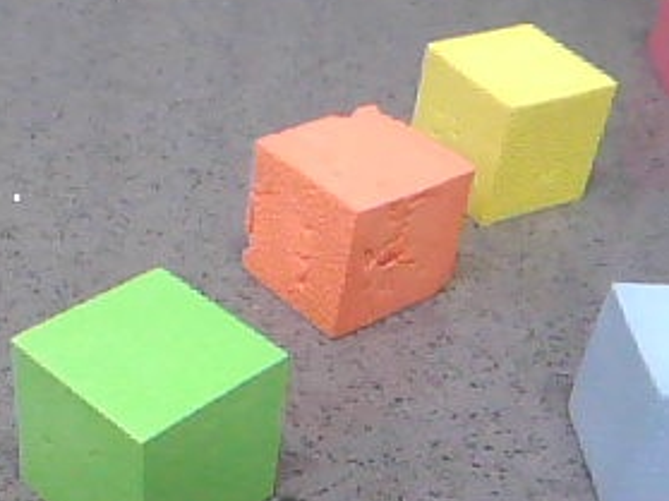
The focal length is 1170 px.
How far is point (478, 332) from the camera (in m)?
0.467
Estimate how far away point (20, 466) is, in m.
0.393
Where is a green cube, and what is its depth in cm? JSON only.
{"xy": [152, 396], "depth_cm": 33.3}
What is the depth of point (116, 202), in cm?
51.5
